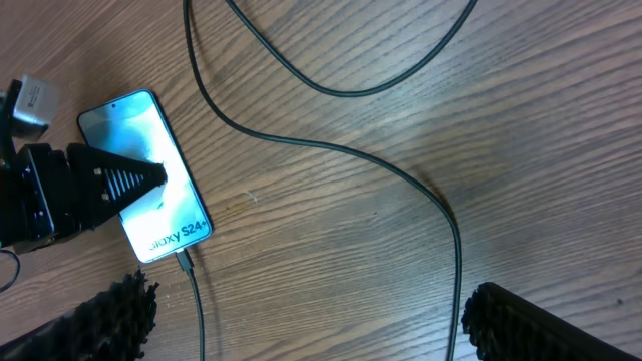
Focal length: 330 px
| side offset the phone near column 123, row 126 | Left: 20.1 cm |
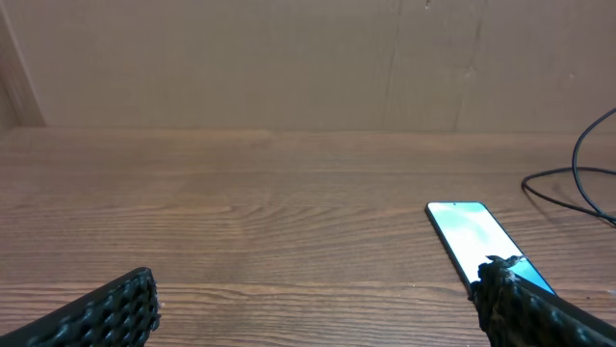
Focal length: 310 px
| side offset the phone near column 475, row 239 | Right: 18.5 cm |
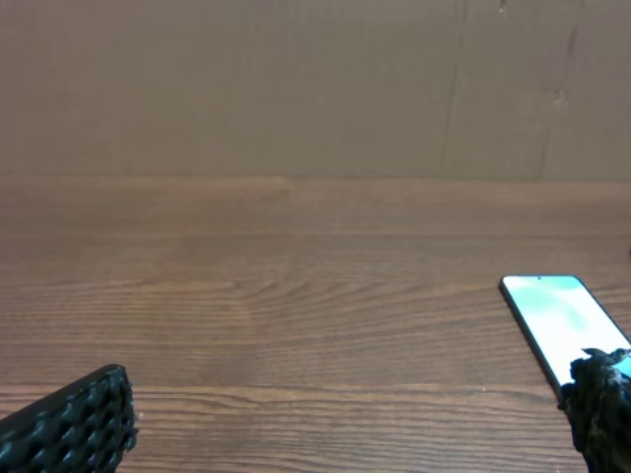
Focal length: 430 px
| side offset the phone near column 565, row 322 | Right: 18.4 cm |
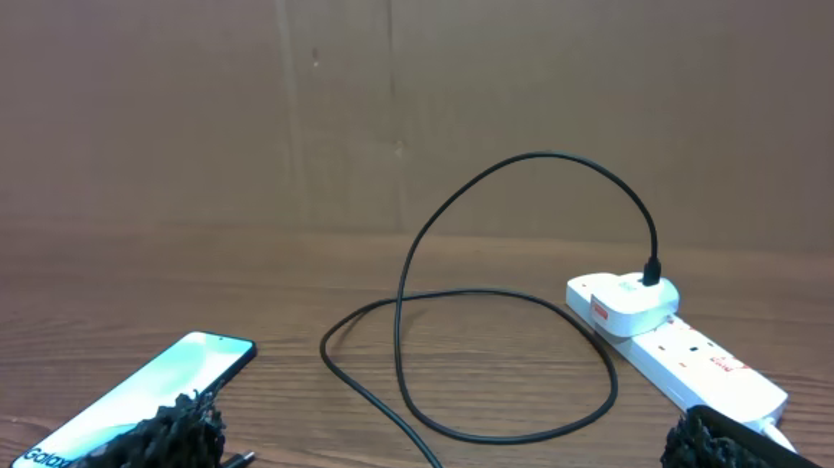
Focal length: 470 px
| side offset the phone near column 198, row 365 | Left: 21.6 cm |
